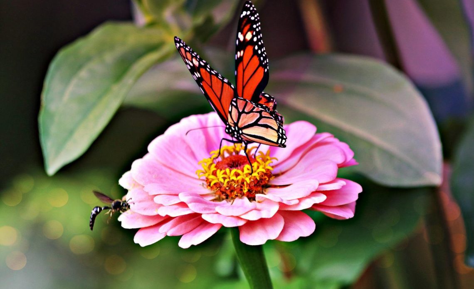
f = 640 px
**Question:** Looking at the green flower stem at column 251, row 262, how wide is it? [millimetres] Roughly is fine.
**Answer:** 9 mm

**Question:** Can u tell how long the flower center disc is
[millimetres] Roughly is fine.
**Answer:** 27 mm

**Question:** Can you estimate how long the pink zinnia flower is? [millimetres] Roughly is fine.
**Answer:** 81 mm

